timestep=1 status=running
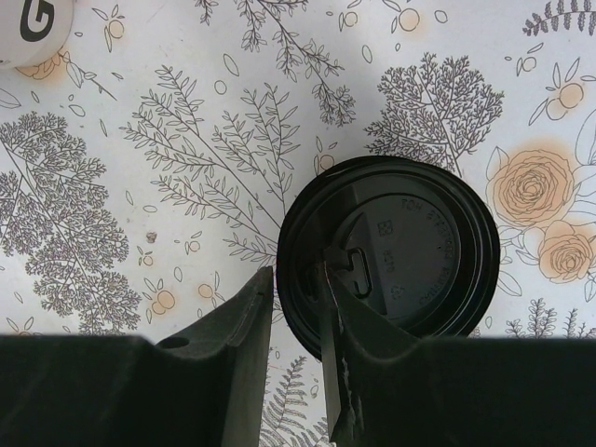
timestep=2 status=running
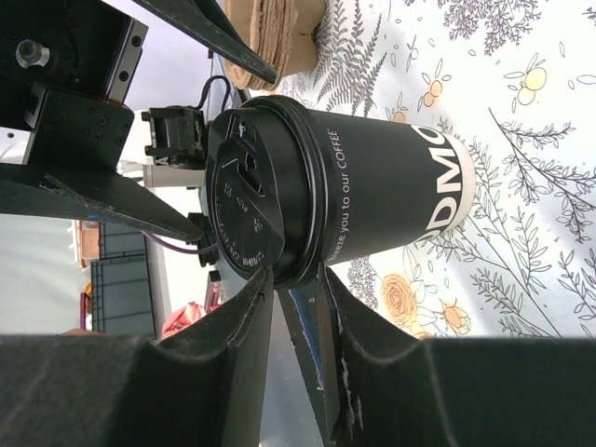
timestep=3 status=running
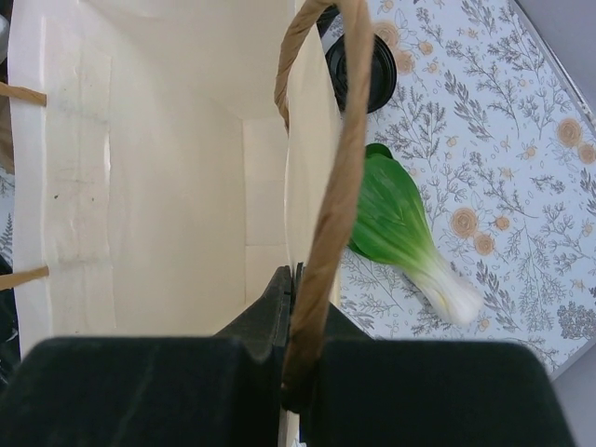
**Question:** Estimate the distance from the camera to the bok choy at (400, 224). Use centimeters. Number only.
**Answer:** 40.0

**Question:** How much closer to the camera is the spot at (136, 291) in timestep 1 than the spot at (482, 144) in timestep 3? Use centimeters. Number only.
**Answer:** 27.7

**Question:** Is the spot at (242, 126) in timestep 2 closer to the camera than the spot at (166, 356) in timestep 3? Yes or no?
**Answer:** no

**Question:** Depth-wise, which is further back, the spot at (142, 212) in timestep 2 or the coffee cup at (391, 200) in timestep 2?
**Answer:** spot at (142, 212) in timestep 2

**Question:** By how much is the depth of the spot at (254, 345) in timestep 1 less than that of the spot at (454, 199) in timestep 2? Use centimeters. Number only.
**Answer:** 9.5

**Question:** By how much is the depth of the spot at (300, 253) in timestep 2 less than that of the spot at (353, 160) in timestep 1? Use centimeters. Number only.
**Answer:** 2.7

